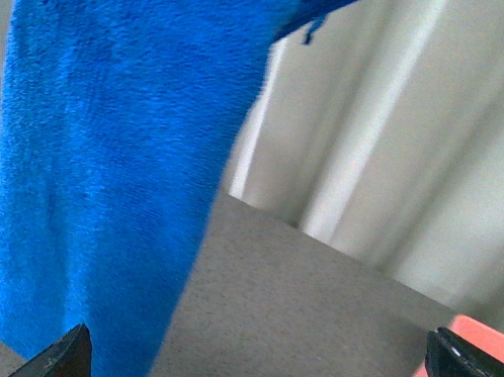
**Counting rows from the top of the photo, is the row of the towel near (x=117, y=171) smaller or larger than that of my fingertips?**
smaller

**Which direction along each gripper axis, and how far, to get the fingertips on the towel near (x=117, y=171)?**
left 45 millimeters / up 20 millimeters / forward 66 millimeters

